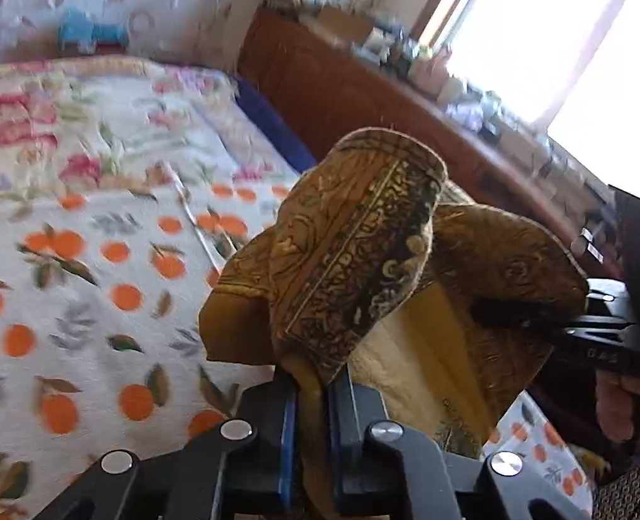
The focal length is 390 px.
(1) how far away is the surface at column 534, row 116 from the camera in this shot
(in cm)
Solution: 141cm
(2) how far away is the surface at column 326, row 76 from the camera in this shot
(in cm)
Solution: 156cm
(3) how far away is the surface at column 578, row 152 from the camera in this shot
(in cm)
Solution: 132cm
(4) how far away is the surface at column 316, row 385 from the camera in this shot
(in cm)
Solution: 10cm
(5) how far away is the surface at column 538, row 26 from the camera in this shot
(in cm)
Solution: 129cm
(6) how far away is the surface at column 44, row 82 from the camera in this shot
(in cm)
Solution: 76cm
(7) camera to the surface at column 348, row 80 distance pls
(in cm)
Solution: 149cm
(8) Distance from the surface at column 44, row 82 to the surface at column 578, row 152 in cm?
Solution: 189cm
